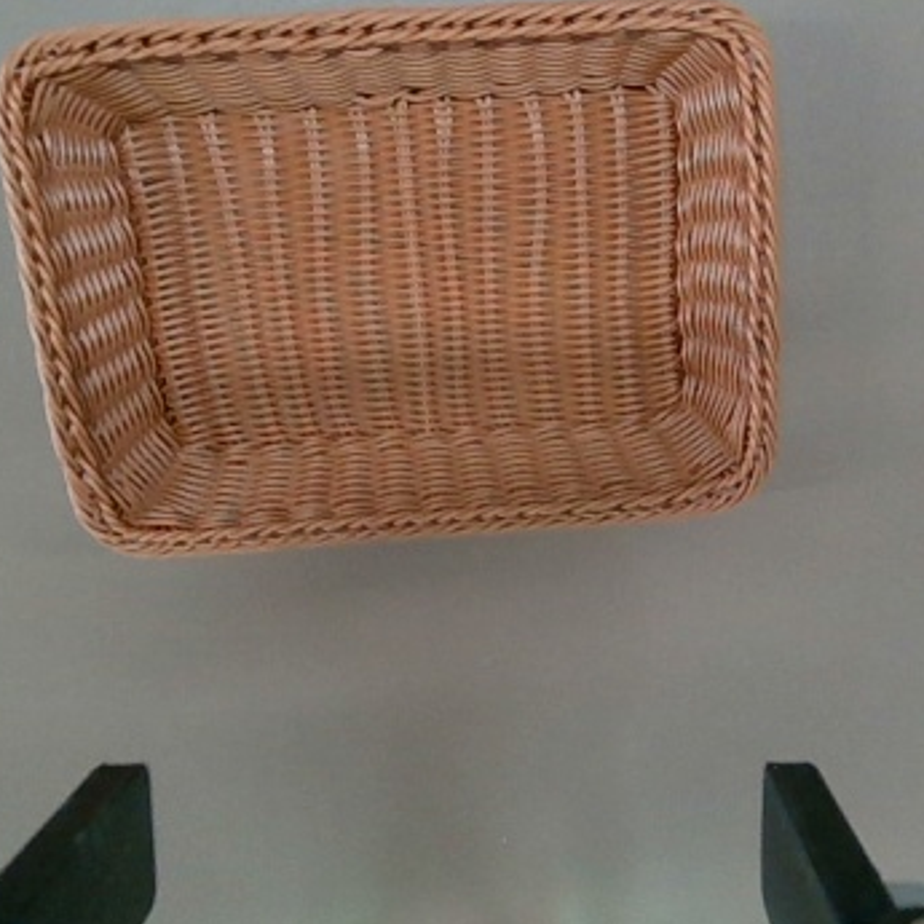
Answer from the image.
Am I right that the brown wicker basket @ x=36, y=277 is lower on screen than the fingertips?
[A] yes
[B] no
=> [B] no
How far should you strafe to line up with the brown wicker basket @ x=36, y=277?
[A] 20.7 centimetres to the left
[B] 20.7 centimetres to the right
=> [A] 20.7 centimetres to the left
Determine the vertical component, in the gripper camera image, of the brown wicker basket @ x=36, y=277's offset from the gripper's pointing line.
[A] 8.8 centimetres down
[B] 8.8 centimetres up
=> [B] 8.8 centimetres up
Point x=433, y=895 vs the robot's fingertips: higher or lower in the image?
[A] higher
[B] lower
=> [B] lower
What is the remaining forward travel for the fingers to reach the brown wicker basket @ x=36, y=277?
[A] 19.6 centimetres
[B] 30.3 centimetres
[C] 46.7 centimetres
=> [B] 30.3 centimetres
